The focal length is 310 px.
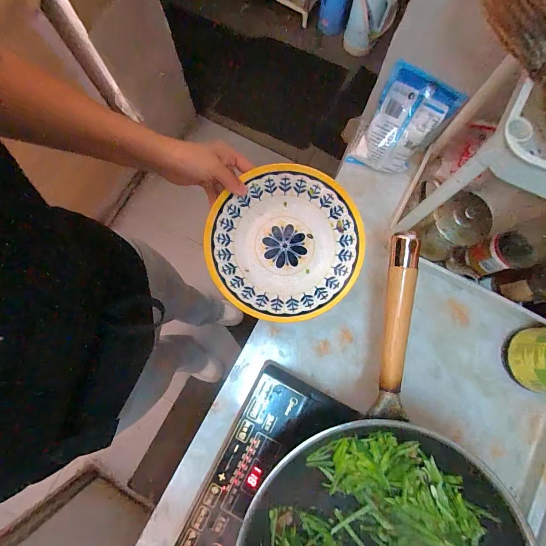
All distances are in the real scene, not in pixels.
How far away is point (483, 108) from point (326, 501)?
59.8 cm

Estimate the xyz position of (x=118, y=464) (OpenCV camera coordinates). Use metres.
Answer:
(-0.564, 0.701, 1.123)

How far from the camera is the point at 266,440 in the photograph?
43.8 centimetres

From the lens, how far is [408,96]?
48.1cm

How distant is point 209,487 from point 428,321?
0.417 m

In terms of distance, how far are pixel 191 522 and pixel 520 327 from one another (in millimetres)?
573

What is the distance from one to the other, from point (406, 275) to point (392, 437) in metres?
0.216

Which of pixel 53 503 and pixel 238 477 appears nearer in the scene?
pixel 238 477

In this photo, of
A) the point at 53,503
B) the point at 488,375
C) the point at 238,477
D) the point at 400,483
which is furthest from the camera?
the point at 53,503

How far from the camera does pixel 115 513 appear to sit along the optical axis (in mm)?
1050

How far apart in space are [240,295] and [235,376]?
0.601ft

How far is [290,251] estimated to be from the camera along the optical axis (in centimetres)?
41.2

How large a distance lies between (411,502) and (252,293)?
1.063ft

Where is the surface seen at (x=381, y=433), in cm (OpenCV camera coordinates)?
(14.2, 21.0, 40.3)

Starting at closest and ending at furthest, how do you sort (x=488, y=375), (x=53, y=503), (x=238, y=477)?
(x=238, y=477) → (x=488, y=375) → (x=53, y=503)

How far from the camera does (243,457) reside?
0.433m

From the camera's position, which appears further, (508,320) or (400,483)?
(508,320)

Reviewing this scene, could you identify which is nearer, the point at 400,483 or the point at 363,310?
the point at 400,483

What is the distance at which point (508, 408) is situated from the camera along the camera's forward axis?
1.544 feet

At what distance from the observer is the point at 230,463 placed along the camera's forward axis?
43.2 centimetres

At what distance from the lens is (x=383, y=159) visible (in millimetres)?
544

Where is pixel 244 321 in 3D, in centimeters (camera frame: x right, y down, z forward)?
(-11.0, 18.3, 117.3)

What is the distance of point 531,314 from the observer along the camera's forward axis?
0.487 meters
